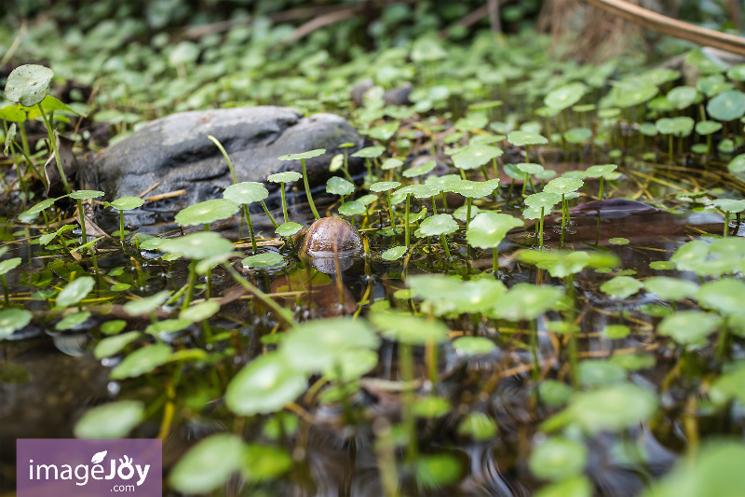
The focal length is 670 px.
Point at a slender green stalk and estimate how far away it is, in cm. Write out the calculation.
Location: (408, 399)
Edges: (404, 343), (412, 462)
Span in pixels = √((412 - 404)² + (462 - 343)²) = 119 px
Actual span ≈ 4.1 cm
Depth = focal length · actual span / span in pixels = 670 · 4.1 / 119 = 23.1 cm
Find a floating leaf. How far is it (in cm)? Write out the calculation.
Location: (325, 342)
Edges: (280, 352), (372, 331)
Span in pixels = √((372 - 280)² + (352 - 331)²) = 94 px
Actual span ≈ 3.2 cm
Depth = focal length · actual span / span in pixels = 670 · 3.2 / 94 = 22.8 cm
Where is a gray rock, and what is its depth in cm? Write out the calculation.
Location: (202, 159)
Edges: (82, 173), (356, 131)
Span in pixels = √((356 - 82)² + (173 - 131)²) = 277 px
Actual span ≈ 21.2 cm
Depth = focal length · actual span / span in pixels = 670 · 21.2 / 277 = 51.3 cm
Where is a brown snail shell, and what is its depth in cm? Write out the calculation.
Location: (329, 243)
Edges: (295, 243), (361, 244)
Span in pixels = √((361 - 295)² + (244 - 243)²) = 66 px
Actual span ≈ 3.8 cm
Depth = focal length · actual span / span in pixels = 670 · 3.8 / 66 = 38.6 cm
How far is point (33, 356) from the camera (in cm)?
29.3
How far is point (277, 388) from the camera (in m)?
0.23
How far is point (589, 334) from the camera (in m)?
0.29
